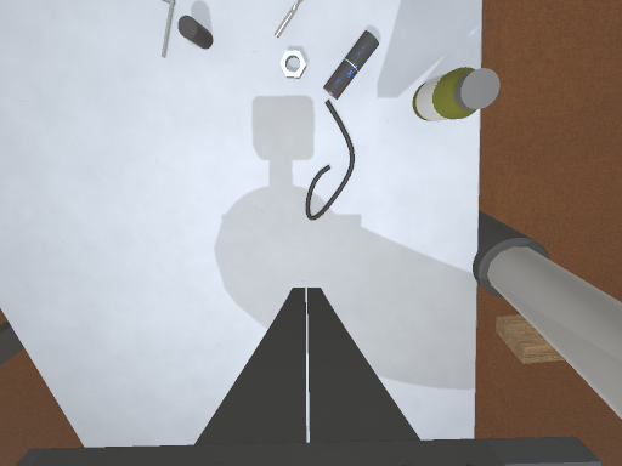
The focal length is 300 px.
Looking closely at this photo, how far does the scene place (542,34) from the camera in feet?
3.633

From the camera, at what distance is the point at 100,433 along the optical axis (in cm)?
56.9

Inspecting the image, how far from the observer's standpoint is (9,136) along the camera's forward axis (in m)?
0.384

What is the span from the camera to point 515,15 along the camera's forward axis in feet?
3.579

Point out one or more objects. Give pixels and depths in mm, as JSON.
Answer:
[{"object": "battery", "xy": [351, 64], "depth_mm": 319}, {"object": "cylinder", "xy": [194, 32], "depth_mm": 294}, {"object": "nut", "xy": [287, 58], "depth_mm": 329}, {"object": "bottle", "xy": [456, 94], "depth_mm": 247}, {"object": "hex key", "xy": [168, 26], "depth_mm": 329}]

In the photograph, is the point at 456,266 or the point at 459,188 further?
the point at 456,266

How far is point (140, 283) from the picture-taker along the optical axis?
45.0 centimetres

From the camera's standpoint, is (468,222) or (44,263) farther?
(44,263)

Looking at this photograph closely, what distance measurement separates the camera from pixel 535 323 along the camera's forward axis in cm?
30.2

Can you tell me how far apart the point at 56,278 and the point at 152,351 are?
184mm

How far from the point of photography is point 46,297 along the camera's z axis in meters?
0.467

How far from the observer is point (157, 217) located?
1.353 ft

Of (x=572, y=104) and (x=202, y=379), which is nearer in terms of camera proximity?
(x=202, y=379)

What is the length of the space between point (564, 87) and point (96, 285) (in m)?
1.639

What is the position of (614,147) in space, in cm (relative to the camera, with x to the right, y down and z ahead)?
(125.8, -35.6, 122.8)

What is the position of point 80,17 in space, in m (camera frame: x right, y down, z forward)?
(-0.260, -0.244, 0.334)

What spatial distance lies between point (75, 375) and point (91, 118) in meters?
0.445

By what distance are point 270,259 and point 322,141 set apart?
0.584ft
